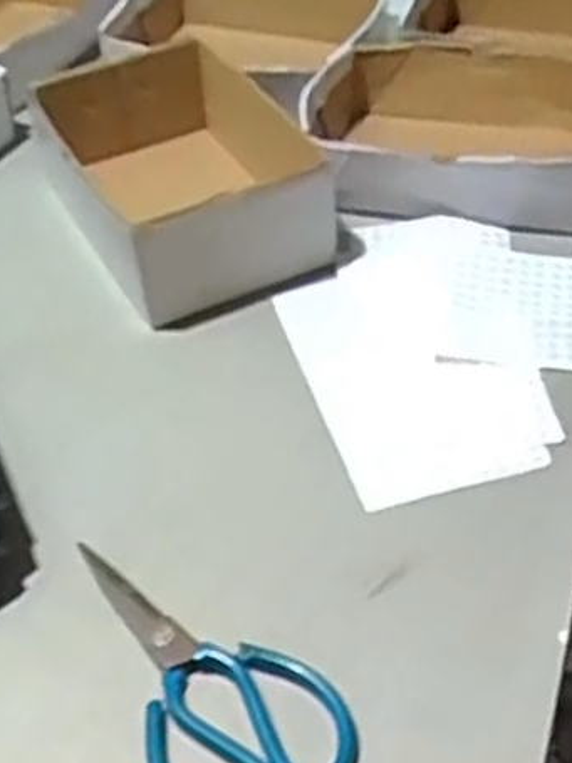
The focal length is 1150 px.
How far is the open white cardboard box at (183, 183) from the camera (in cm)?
94.4
